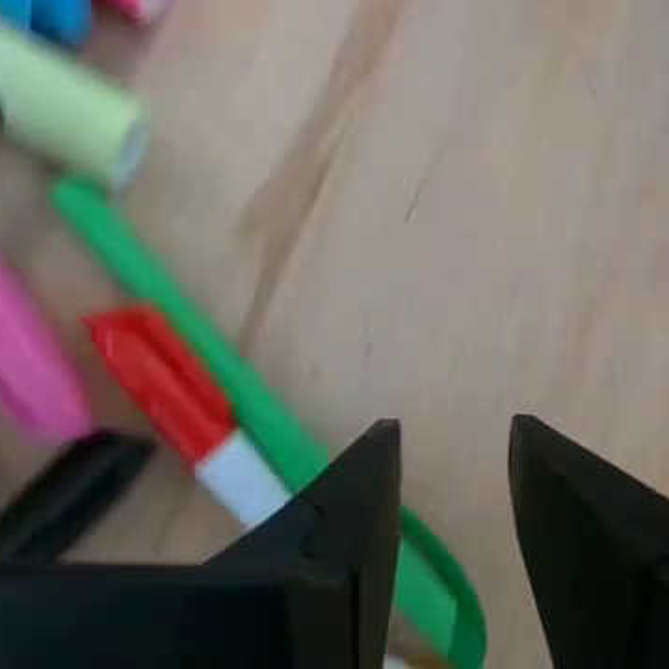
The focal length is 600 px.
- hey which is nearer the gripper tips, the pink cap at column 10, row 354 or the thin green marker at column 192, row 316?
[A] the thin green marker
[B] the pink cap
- [A]
